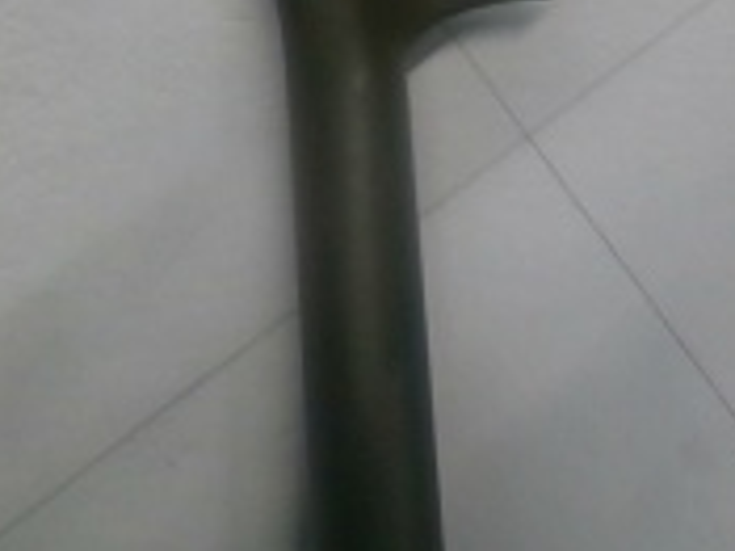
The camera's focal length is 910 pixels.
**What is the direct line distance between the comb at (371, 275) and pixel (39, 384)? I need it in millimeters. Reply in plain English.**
A straight line from the comb at (371, 275) to pixel (39, 384) would be 54 mm long.

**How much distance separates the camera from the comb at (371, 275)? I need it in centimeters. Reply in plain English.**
The depth of the comb at (371, 275) is 14.1 cm.

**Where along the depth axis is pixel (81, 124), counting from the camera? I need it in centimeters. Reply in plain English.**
The distance between the lens and pixel (81, 124) is 14.2 cm.

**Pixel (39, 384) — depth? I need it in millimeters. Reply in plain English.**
Seen from the camera, pixel (39, 384) lies at a depth of 138 mm.

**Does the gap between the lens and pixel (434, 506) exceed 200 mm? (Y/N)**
N

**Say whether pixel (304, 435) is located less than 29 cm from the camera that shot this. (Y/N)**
Y

